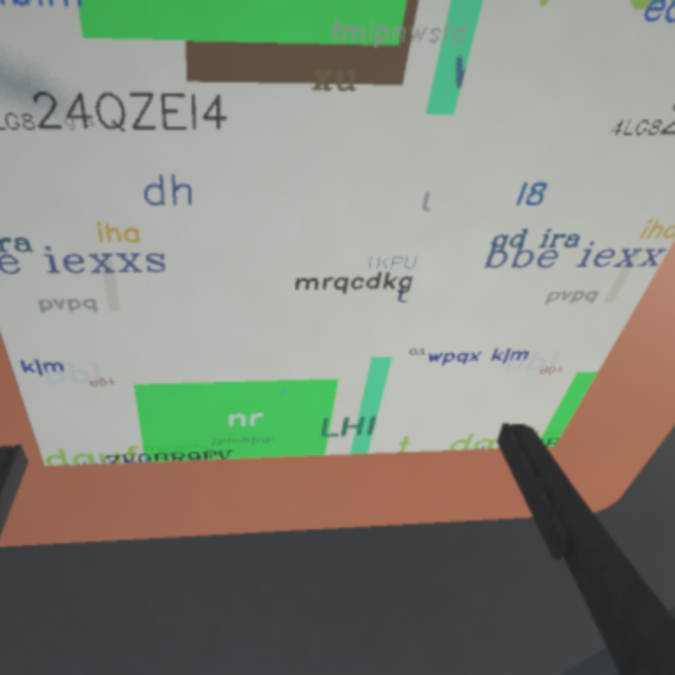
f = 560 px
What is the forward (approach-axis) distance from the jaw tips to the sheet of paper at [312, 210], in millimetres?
70 millimetres.
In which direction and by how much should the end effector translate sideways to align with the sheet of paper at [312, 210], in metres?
For the sheet of paper at [312, 210]: 0.016 metres right.
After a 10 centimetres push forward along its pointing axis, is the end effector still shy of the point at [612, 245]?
No
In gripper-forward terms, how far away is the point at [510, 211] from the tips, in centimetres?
It's 7.3 centimetres.
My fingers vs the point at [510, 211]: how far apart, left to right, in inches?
Estimate: 2.9 inches right.
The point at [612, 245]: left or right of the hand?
The answer is right.
